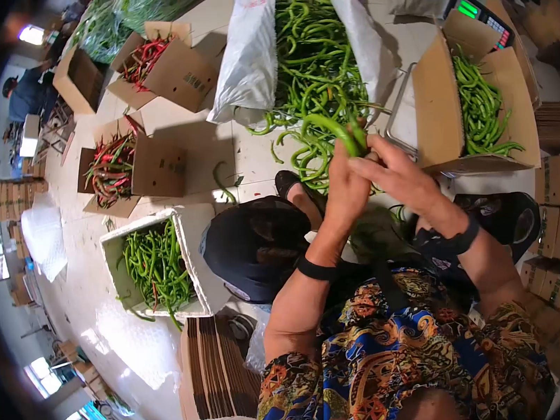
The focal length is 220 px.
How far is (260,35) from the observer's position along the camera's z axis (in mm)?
452

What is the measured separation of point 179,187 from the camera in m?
0.799

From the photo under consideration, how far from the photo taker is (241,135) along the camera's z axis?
2.478 ft

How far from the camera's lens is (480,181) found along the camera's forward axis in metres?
0.529

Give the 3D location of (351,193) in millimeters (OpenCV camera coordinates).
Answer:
(89, -20, 260)

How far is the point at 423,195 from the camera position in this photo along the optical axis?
21.2cm

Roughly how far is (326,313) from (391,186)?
10.77 inches

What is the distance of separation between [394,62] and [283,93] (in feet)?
1.511

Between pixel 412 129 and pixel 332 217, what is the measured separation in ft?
1.675

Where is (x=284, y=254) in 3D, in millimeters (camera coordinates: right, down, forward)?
(7, 70, 332)

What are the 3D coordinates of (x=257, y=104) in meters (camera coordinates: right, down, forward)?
(-0.074, -0.323, 0.603)

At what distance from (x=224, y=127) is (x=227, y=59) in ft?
0.992

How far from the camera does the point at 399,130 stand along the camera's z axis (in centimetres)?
55.7

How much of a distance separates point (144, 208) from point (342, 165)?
38.40 inches

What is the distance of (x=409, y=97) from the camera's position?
1.766ft

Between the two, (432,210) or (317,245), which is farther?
(317,245)

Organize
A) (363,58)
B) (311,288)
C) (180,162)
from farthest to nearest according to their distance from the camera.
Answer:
1. (180,162)
2. (363,58)
3. (311,288)

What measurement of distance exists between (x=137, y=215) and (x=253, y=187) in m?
0.640

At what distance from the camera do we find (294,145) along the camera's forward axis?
0.711 m

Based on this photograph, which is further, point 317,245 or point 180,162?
point 180,162

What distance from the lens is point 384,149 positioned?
0.807 ft

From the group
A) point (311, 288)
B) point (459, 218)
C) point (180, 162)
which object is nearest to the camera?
point (459, 218)
